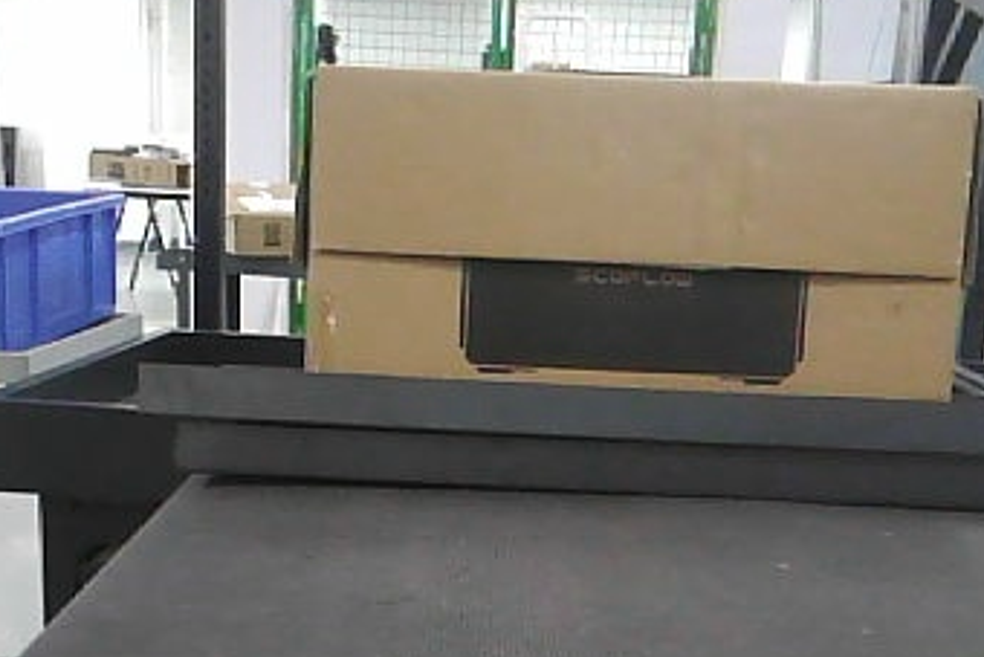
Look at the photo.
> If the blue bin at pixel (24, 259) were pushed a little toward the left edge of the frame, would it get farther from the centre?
Yes.
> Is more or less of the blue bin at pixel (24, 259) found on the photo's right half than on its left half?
Less.
